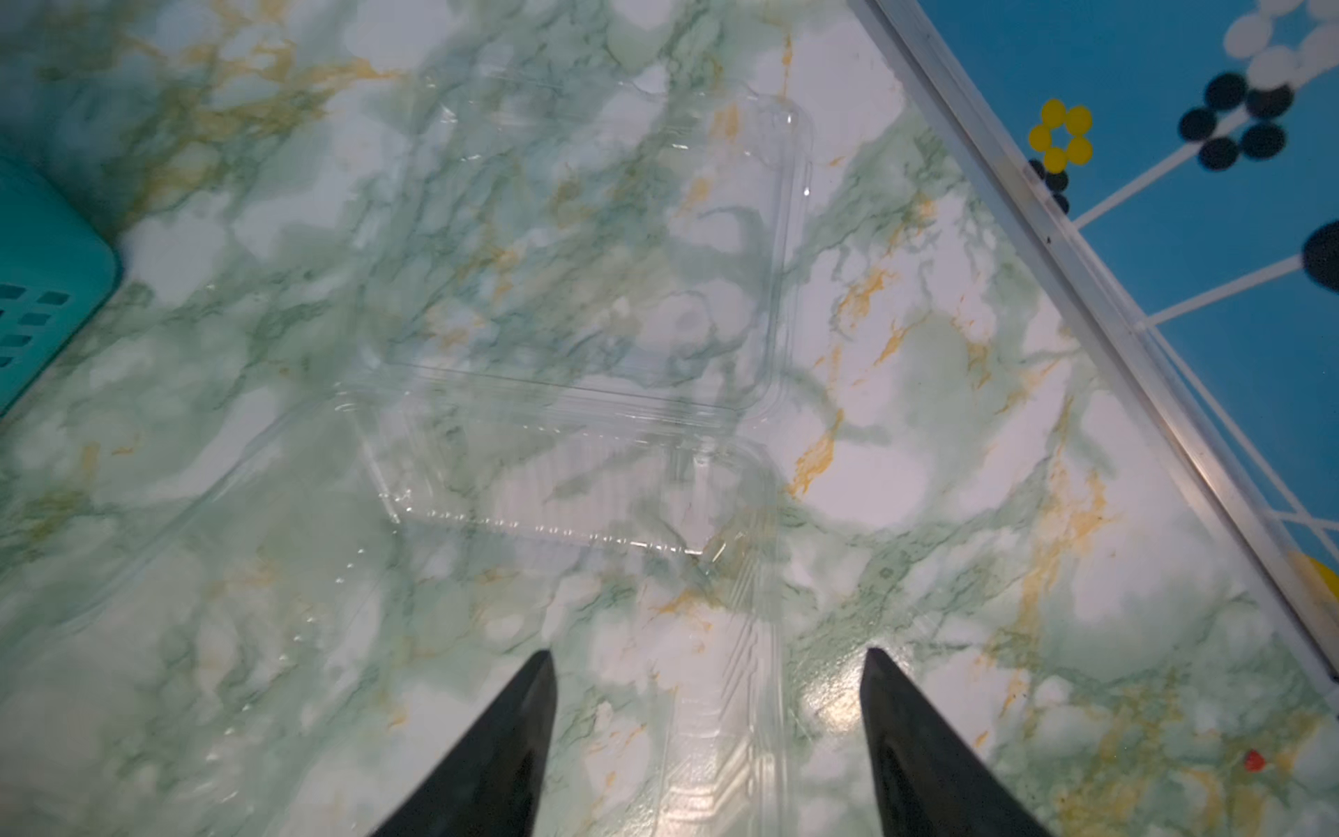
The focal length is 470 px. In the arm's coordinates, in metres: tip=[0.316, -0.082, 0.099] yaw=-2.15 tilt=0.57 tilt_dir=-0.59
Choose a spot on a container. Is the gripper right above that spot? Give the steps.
Container: pixel (518, 495)
Where the gripper would land: (694, 569)
Gap right in the picture ≈ -0.073 m
Gap up in the picture ≈ 0.028 m
Picture right, in the arm's axes = (cos(yaw), sin(yaw)) = (cos(-2.15), sin(-2.15)) = (-0.547, -0.837)
Picture up, in the arm's axes = (-sin(yaw), cos(yaw)) = (0.837, -0.547)
Move = gap right * picture right + gap up * picture up = -0.073 * (-0.547, -0.837) + 0.028 * (0.837, -0.547) = (0.063, 0.046) m
Goal = tip + move = (0.316, -0.082) + (0.063, 0.046) = (0.379, -0.036) m
Length of the move = sqrt(0.063^2 + 0.046^2) = 0.078 m
Lined up (within 0.02 m)? 0.078 >= 0.02, so no
